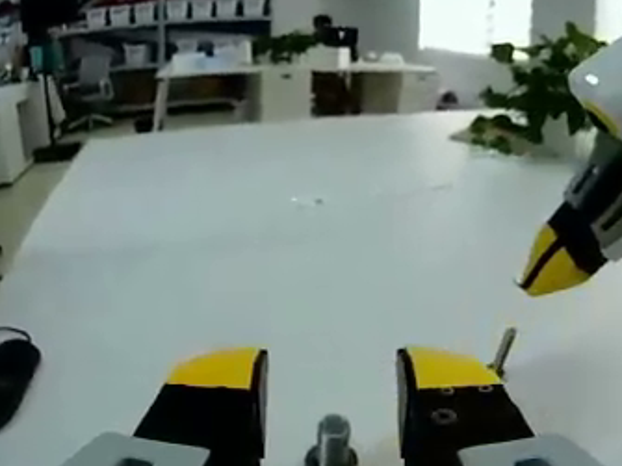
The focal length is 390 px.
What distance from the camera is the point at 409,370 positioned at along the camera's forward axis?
0.318ft

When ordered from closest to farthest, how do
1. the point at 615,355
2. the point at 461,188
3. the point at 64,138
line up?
the point at 615,355
the point at 461,188
the point at 64,138

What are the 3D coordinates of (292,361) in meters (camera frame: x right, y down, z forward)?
(-0.017, 0.115, 0.340)

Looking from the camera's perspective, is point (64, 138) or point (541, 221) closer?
point (541, 221)

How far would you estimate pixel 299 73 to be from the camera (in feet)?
9.460

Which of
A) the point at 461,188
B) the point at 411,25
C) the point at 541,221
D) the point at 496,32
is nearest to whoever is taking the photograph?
the point at 541,221

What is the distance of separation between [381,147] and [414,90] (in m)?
2.430

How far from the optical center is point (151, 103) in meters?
4.638

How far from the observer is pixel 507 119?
33.91 inches

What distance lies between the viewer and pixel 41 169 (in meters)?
3.018

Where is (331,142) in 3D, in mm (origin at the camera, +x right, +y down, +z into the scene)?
(49, -218, 930)

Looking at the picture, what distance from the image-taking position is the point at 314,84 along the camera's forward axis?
153.44 inches

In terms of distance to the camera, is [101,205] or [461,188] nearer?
[101,205]

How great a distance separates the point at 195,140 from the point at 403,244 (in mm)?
652

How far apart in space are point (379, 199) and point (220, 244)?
0.274m

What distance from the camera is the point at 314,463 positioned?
0.232 m

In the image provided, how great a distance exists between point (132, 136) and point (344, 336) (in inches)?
35.71

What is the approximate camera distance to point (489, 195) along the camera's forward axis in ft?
2.134

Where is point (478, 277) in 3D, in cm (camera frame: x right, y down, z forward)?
(19.8, 5.8, 44.1)

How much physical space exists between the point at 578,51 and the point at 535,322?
2.683ft

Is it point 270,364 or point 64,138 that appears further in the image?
point 64,138

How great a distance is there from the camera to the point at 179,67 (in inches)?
115.11

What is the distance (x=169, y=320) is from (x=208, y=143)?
63.5cm
